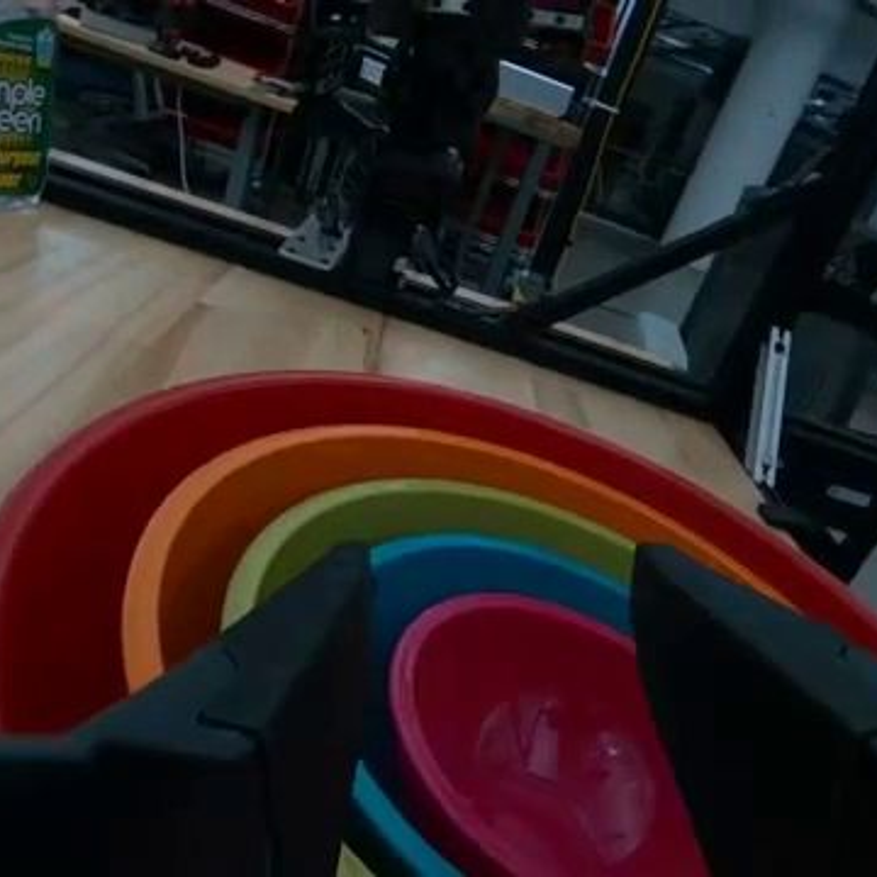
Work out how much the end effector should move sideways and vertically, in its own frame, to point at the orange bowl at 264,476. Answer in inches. Go 2.6 inches to the left and 1.3 inches down.
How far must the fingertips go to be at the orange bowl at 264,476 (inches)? About 5.7 inches from the orange bowl at 264,476.
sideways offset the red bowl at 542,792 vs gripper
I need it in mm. It's 19 millimetres to the right.
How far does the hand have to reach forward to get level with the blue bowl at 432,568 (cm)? 13.7 centimetres more.
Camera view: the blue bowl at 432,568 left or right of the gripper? Left for the blue bowl at 432,568.
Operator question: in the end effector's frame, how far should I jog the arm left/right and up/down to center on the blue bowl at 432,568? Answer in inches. The sideways and vertical offset from the gripper's axis to the blue bowl at 432,568 is 0.6 inches to the left and 2.9 inches down.
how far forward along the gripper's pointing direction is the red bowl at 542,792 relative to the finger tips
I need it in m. About 0.093 metres, forward only.
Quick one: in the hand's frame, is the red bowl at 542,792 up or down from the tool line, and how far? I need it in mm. The up/down offset of the red bowl at 542,792 from the tool axis, in the gripper's own frame, is 126 millimetres down.
